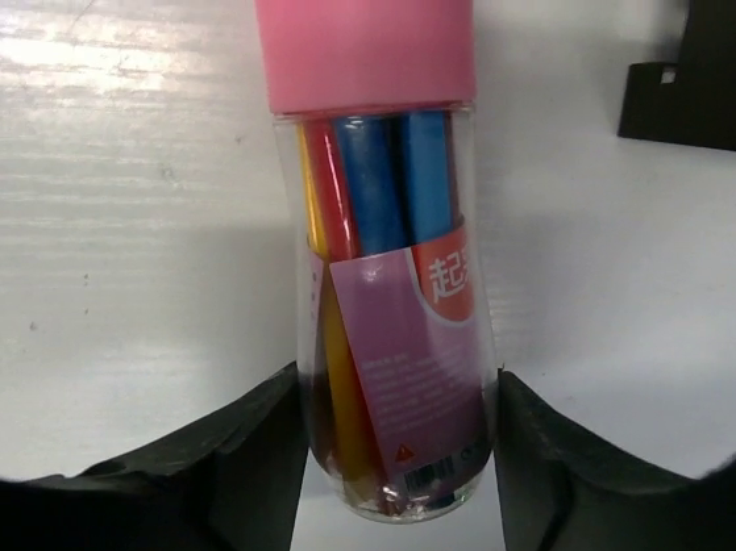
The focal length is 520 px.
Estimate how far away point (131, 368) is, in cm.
13.7
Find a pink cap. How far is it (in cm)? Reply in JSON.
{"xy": [335, 53], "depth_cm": 9.0}
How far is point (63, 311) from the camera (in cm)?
12.7
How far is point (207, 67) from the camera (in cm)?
11.5
